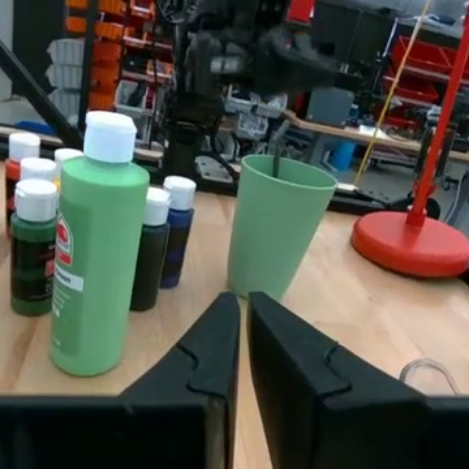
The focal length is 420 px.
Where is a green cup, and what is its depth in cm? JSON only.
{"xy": [280, 202], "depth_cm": 34.0}
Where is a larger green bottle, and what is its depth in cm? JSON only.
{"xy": [103, 180], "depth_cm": 22.0}
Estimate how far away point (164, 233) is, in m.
0.32
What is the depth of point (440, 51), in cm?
428.7
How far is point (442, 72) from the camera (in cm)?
429.3
